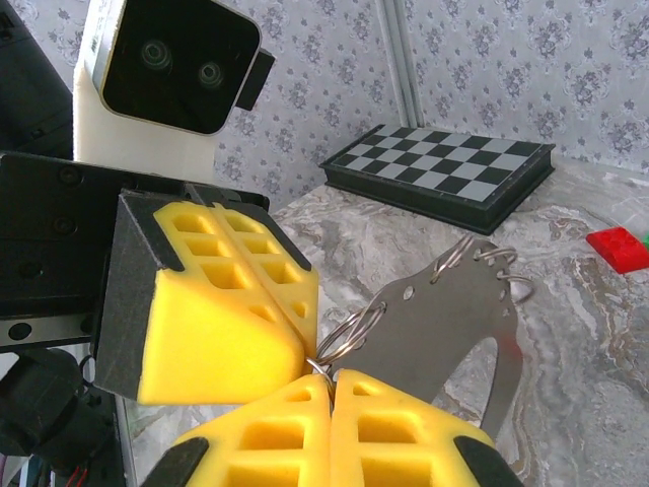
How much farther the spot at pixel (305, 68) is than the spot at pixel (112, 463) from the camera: 31.6 centimetres.
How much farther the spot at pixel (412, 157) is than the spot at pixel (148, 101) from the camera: 55.4 centimetres.
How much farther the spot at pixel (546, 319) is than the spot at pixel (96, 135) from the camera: 28.2 centimetres.
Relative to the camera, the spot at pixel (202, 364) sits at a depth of 9.1 centimetres.
